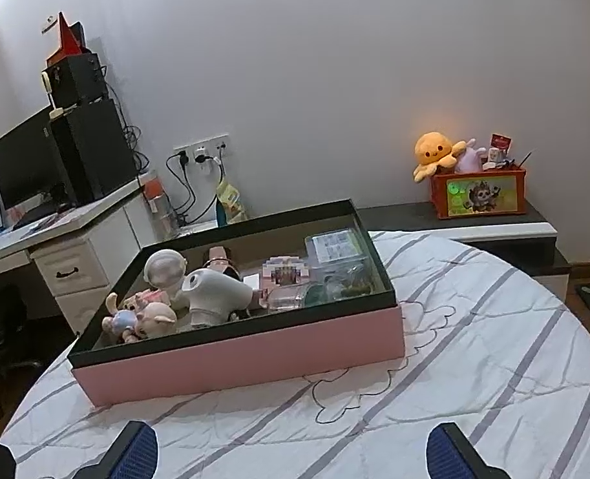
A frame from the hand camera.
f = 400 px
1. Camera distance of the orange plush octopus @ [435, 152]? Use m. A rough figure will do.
1.27 metres
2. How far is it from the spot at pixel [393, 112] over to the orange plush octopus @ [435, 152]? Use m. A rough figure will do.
0.25 metres
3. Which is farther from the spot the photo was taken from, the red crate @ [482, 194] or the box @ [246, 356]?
the red crate
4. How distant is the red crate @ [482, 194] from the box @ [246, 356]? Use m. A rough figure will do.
1.19 metres
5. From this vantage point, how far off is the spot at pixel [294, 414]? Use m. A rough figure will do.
0.26 metres
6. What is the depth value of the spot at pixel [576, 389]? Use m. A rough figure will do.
0.21 metres
